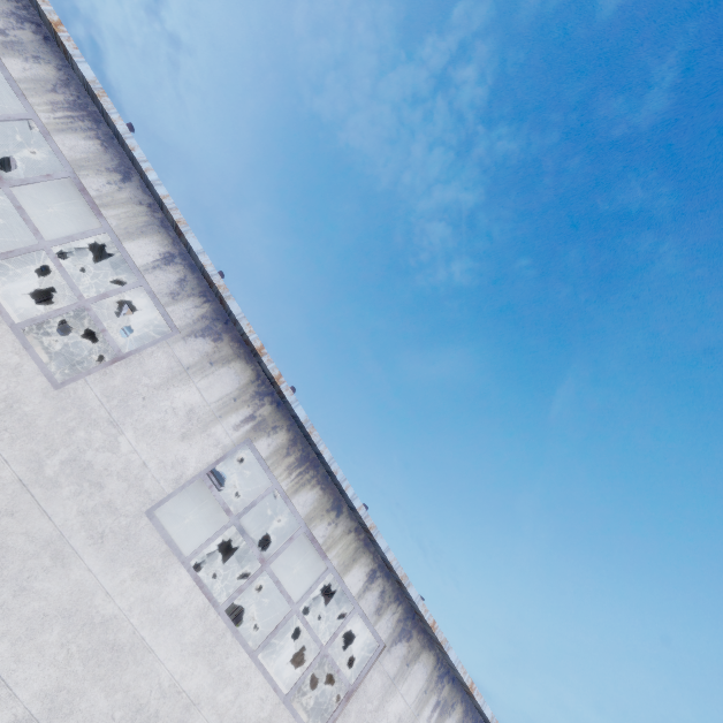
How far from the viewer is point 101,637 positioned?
18.4 feet

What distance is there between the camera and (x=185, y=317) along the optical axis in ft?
23.5

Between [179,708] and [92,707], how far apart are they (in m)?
1.25

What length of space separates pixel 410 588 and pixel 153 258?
347 inches

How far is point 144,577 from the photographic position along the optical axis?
602 cm

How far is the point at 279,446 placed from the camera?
771cm

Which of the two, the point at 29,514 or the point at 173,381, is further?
the point at 173,381

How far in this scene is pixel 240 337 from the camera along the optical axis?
7.68m

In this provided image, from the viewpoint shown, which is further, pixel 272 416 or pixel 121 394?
pixel 272 416

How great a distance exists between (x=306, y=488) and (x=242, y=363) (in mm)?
2980

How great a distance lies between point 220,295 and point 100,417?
2952mm

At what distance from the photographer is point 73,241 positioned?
643cm

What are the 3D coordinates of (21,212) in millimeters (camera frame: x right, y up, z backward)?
(-5635, 2463, -6084)

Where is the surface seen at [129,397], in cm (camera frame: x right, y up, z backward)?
(-403, -63, -638)

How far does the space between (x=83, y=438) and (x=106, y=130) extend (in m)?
5.74

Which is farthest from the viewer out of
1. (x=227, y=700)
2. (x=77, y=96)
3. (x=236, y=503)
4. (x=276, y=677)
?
(x=276, y=677)

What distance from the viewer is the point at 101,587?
5704 mm

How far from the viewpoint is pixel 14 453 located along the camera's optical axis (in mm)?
5447

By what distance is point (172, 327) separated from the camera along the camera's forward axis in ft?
23.1

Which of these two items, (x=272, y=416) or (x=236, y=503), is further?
(x=236, y=503)

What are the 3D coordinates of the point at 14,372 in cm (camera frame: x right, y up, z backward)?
(-529, -16, -562)

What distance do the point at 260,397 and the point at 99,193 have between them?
188 inches

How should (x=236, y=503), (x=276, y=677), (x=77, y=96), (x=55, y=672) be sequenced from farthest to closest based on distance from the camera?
(x=276, y=677) → (x=236, y=503) → (x=77, y=96) → (x=55, y=672)
